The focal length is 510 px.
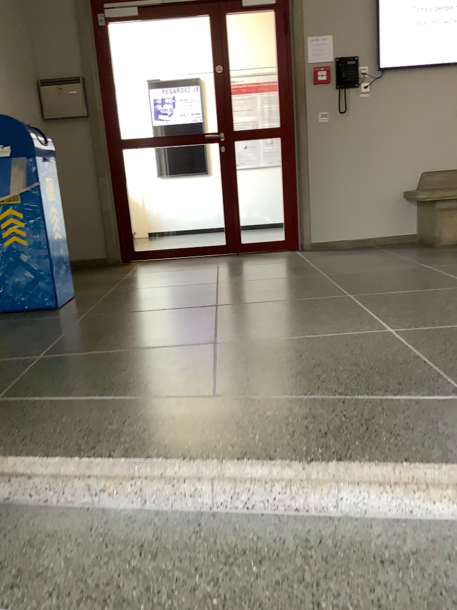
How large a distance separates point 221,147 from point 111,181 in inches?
40.6

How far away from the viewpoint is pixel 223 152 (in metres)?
4.55

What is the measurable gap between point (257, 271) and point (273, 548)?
2759 millimetres

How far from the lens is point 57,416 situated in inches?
59.3

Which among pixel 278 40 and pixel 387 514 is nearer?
pixel 387 514

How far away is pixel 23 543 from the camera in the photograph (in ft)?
3.99

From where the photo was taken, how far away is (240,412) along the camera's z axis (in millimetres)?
1444

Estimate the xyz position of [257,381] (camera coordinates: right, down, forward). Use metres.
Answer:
(0.10, 0.27, 1.66)

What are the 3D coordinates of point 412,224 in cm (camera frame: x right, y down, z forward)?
(168, -68, 462)

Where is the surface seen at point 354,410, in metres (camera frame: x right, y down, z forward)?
(0.35, 0.31, 1.41)

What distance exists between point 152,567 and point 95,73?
426 cm

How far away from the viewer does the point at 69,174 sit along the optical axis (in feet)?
14.9

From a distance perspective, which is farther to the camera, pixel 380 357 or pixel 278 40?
pixel 278 40

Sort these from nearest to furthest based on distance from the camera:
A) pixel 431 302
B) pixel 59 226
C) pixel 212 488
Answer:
pixel 212 488 → pixel 431 302 → pixel 59 226

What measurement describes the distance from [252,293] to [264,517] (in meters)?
1.87

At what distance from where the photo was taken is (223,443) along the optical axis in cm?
127

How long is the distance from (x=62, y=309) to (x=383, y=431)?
2.14 m

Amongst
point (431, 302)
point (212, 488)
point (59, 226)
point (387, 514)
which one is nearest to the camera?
point (387, 514)

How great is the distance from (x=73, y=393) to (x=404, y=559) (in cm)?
110

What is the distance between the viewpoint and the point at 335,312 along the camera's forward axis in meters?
2.46

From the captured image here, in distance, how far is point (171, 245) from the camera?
16.0 feet

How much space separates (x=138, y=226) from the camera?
16.0 feet

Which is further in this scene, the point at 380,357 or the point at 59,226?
the point at 59,226
